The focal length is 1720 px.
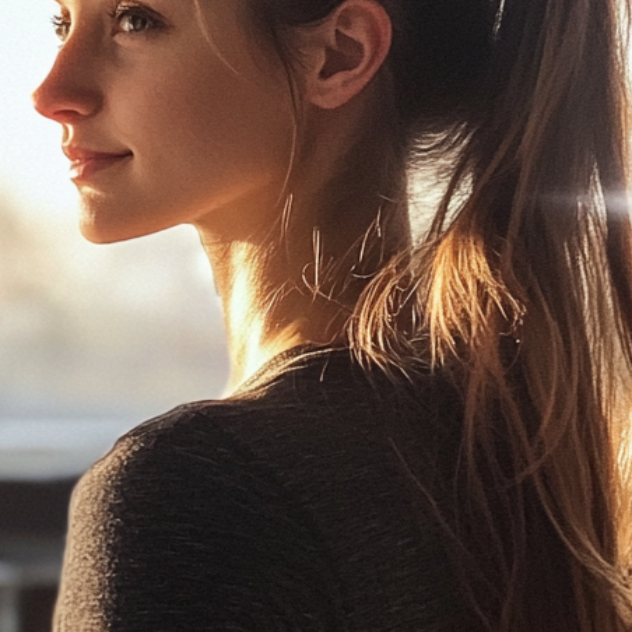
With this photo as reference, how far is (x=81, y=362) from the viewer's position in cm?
267

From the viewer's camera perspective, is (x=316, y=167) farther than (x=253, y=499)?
Yes

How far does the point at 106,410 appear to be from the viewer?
2676 millimetres

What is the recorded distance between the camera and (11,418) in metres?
2.67

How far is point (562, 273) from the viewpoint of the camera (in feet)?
2.54

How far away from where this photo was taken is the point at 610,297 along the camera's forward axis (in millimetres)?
804

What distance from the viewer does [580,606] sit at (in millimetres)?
738

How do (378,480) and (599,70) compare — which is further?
(599,70)

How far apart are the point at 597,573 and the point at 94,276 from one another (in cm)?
198

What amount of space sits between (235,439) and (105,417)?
2046 millimetres

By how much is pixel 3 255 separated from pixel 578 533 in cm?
204

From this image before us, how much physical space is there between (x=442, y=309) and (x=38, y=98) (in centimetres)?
20

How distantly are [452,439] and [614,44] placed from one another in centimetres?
22

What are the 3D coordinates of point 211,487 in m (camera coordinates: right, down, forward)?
(-0.04, 0.06, 0.64)

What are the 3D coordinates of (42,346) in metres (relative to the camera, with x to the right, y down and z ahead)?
(-0.42, 0.05, 2.68)

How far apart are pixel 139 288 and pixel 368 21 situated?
191 cm

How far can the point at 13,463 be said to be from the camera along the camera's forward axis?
8.59 feet

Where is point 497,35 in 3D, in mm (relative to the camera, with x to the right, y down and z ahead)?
(85, -132, 819)

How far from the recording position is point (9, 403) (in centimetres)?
267

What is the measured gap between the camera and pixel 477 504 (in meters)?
0.72
